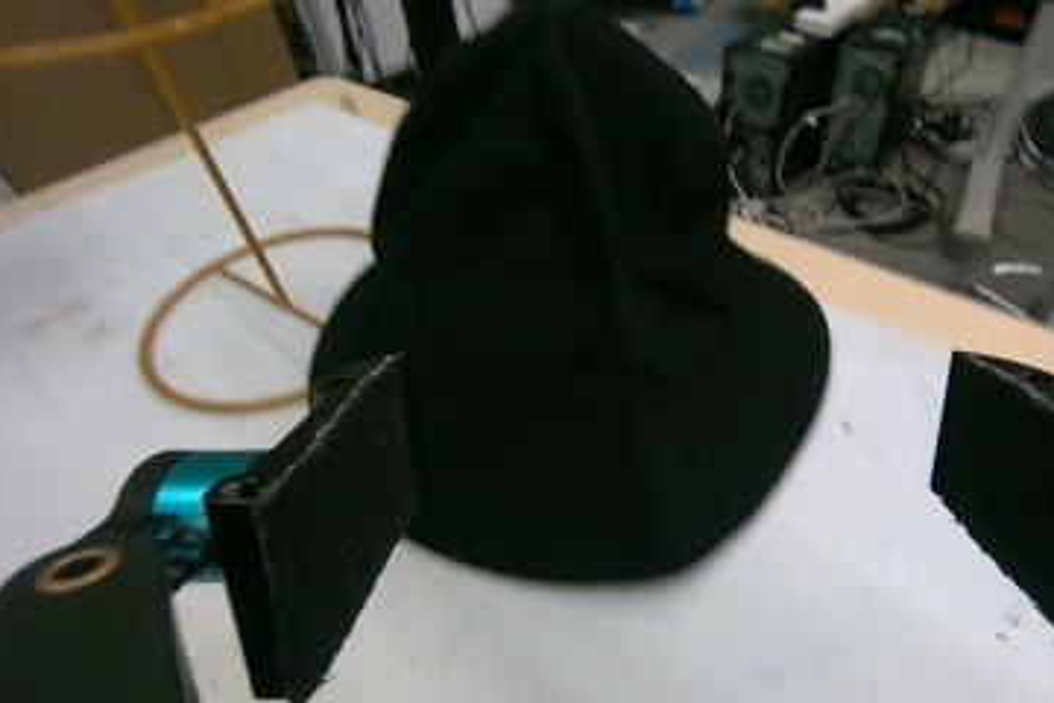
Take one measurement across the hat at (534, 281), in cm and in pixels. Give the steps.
Real size: about 20.8 cm
Endpoints: (422, 91), (698, 557)
Apparent size = sqrt((698 - 422)^2 + (557 - 91)^2) = 542 px
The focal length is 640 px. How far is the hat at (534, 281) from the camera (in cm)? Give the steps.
Distance from the camera = focal length * real size / apparent size = 640 * 20.8 / 542 = 24.6 cm
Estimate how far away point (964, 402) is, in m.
0.092
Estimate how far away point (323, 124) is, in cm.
56.5
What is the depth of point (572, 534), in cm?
24.9
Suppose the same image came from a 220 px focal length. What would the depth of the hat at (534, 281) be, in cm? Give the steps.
Distance from the camera = focal length * real size / apparent size = 220 * 20.8 / 542 = 8.4 cm
